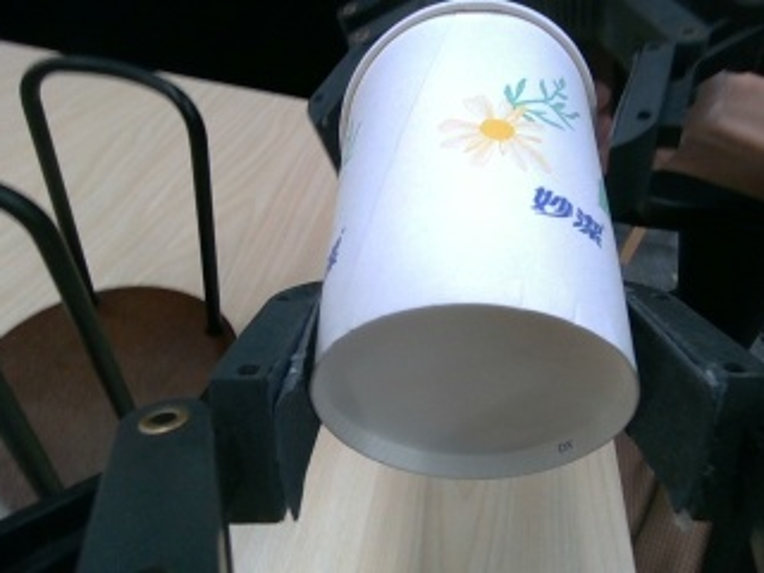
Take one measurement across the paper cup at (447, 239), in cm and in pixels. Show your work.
Physical span ≈ 4.3 cm
Opposite edges: (333, 239), (612, 239)
Span in the image = 612 - 333 = 279 px
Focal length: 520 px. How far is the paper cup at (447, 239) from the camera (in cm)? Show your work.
Distance from the camera = focal length * physical span / span in the image = 520 * 4.3 / 279 = 8.0 cm
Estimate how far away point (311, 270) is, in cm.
31.5
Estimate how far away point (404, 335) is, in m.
0.068
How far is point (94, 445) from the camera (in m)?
0.199
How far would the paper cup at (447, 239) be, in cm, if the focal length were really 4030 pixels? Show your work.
Distance from the camera = focal length * physical span / span in the image = 4030 * 4.3 / 279 = 62.1 cm
